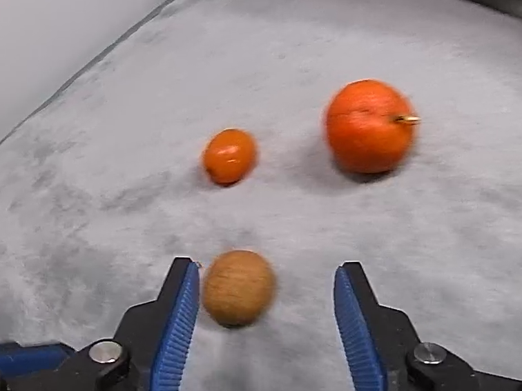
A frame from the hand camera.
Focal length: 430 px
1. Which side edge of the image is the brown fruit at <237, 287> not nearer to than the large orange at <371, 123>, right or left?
Right
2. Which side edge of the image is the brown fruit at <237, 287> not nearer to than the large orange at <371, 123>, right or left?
Right
